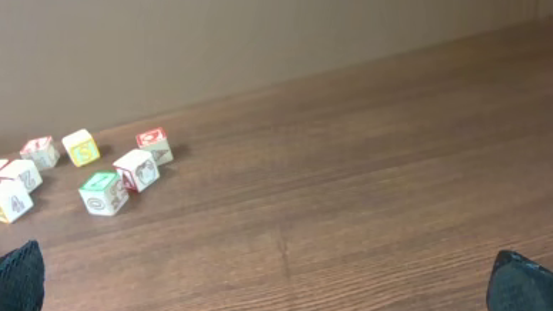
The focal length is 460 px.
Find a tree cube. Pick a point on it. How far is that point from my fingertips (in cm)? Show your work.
Where the fingertips would meet: at (265, 272), depth ≈ 9.5 cm
Tree cube: at (136, 166), depth ≈ 45.8 cm
Ahead = object depth - fingertip depth = 45.8 - 9.5 = 36.3 cm
Right of the fingertips ≈ -12.9 cm
Down from the fingertips ≈ 2.8 cm
Straight-line distance = √(ahead² + right² + down²) = √(36.3² + (-12.9)² + 2.8²) = 38.6 cm
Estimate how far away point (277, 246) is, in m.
0.360
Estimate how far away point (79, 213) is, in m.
0.451
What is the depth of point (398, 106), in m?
0.516
